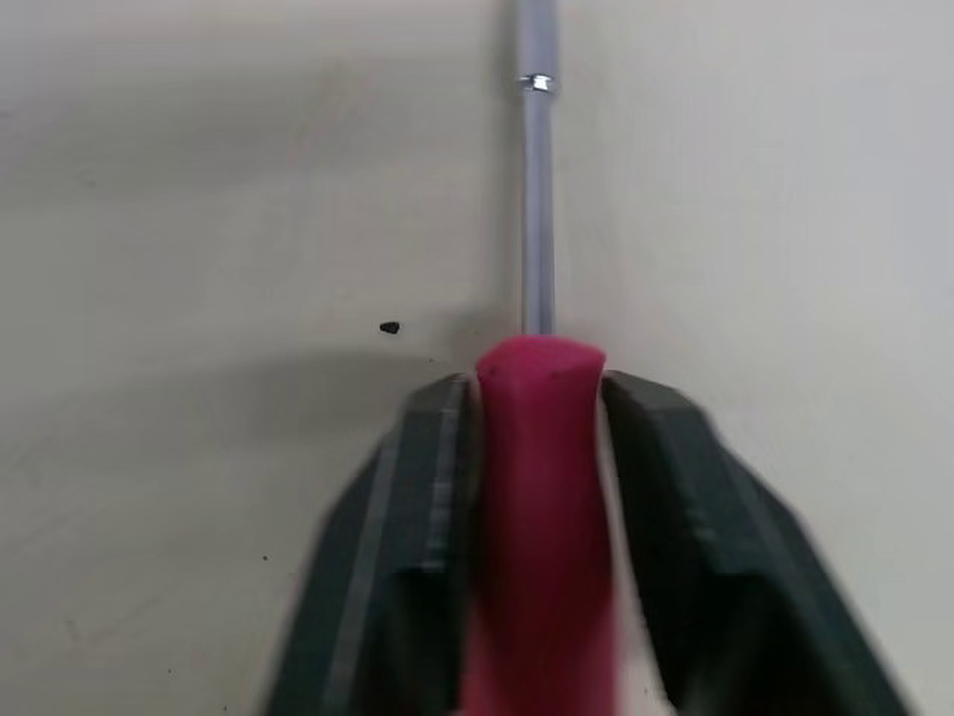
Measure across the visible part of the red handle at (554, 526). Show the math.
Actual size ~ 1.9 cm
Edge pixels: (479, 526), (607, 526)
Size in pixels = 607 - 479 = 128 px
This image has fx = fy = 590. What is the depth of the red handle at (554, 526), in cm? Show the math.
Depth = focal length * actual size / size in pixels = 590 * 1.9 / 128 = 8.8 cm
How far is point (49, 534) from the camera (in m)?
0.097
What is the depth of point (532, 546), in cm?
8.4
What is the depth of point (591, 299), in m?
0.113
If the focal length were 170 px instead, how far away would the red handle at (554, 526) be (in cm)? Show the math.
Depth = focal length * actual size / size in pixels = 170 * 1.9 / 128 = 2.5 cm
